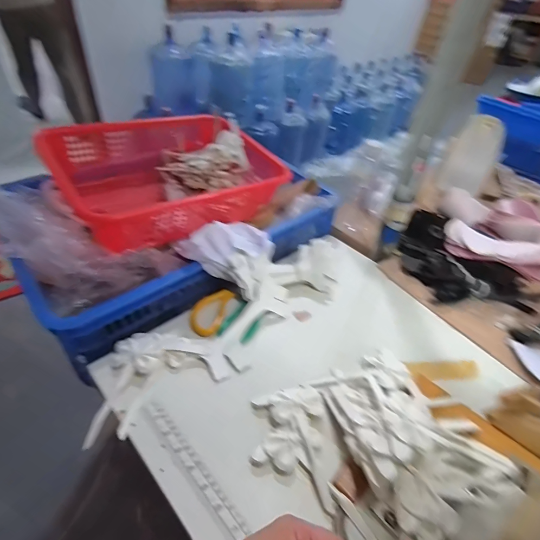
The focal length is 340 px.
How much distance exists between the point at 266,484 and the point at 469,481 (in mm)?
220

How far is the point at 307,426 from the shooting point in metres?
0.426

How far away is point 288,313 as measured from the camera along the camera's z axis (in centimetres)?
57.5

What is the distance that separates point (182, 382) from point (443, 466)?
0.326 meters

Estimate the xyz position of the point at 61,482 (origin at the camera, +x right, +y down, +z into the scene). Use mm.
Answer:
(-639, 652, 1053)

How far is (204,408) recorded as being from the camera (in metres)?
0.446

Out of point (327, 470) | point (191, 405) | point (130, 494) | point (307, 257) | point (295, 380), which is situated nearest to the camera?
point (327, 470)

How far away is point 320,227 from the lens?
74.4cm

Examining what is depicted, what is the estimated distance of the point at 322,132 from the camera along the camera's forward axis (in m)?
2.590

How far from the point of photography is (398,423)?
0.371m

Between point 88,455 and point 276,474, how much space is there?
97.9cm

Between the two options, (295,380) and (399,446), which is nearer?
(399,446)

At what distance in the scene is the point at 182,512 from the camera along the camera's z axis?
359 millimetres

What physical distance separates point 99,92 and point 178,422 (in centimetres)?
192.3

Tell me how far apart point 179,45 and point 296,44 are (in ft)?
2.319

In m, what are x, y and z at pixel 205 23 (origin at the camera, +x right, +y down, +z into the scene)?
(-0.352, -1.352, 1.885)

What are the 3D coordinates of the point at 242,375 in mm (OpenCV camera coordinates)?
(-39, 148, 484)

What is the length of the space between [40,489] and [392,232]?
1233 millimetres

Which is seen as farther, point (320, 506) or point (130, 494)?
point (130, 494)

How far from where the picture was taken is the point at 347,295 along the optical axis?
618mm

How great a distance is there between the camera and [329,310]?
1.958 feet

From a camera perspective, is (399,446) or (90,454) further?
(90,454)

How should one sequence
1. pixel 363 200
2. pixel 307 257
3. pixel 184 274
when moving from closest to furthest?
1. pixel 184 274
2. pixel 307 257
3. pixel 363 200
